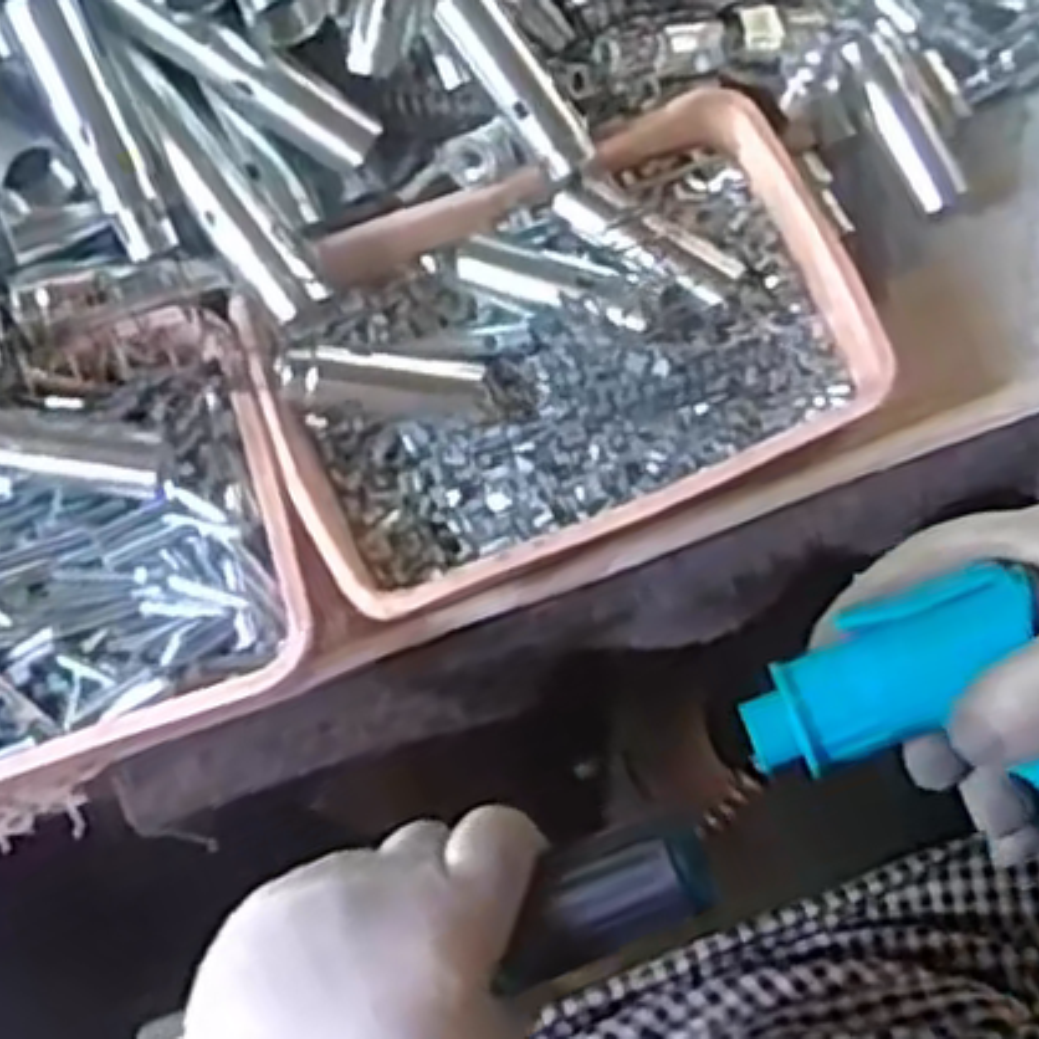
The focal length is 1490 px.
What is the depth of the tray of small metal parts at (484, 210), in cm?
52.7
